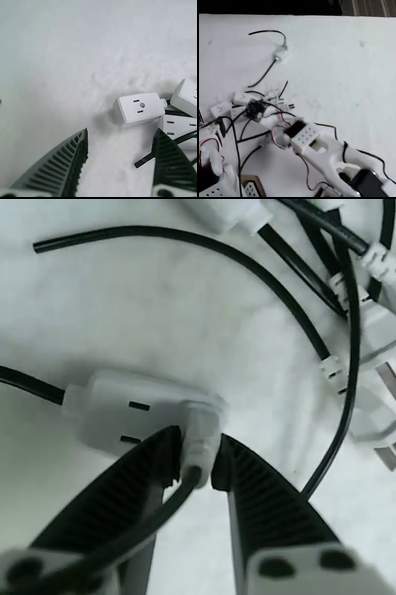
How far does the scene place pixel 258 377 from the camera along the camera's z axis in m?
0.136

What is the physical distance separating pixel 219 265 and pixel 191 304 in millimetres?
17

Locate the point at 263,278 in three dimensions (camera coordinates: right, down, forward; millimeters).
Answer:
(23, -41, 130)

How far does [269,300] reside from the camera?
0.434 feet

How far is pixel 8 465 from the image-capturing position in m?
0.132

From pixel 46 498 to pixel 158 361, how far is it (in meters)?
0.063

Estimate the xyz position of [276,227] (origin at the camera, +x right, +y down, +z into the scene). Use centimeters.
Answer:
(2.7, -5.8, 12.8)

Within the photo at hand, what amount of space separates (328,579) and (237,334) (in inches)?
3.32

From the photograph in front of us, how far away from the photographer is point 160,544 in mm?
141

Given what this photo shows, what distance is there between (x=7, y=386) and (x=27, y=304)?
28 mm

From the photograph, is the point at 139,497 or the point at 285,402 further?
the point at 285,402

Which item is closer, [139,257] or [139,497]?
[139,497]

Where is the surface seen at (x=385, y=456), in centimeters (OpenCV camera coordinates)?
(7.2, 2.3, 14.4)

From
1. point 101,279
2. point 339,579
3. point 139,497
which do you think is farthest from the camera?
point 101,279

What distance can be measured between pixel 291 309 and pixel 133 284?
0.184ft

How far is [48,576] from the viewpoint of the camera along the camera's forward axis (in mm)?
71

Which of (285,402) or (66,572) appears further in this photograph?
(285,402)

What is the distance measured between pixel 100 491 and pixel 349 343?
0.100m

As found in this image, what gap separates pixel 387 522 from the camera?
5.83 inches

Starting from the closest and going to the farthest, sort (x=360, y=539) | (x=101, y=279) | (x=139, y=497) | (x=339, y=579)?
(x=339, y=579) < (x=139, y=497) < (x=101, y=279) < (x=360, y=539)

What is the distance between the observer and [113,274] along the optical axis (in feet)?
0.413

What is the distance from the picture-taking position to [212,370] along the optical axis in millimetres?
134

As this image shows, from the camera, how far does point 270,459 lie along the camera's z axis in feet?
0.461
